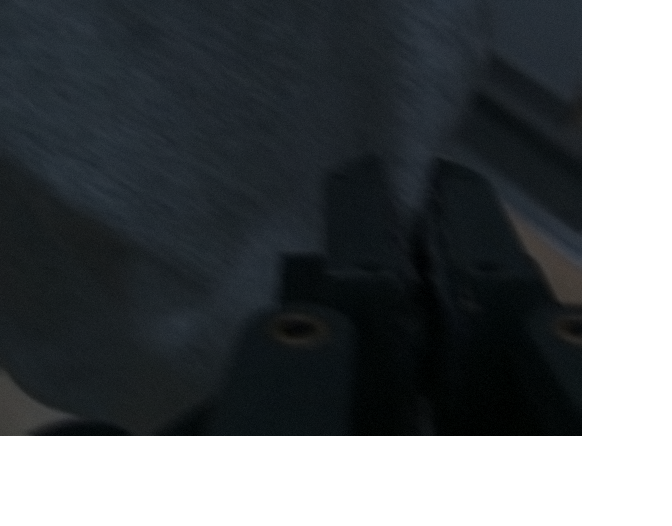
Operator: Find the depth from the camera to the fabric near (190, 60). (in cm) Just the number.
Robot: 16
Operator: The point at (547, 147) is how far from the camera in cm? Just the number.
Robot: 153
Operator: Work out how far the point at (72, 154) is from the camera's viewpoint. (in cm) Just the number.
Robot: 17
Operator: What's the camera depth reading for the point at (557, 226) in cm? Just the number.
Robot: 136
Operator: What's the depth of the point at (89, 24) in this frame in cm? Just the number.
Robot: 17
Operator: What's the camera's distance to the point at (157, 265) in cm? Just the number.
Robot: 18
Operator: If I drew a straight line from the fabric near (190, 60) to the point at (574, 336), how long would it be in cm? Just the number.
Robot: 12
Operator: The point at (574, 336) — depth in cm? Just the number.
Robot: 7
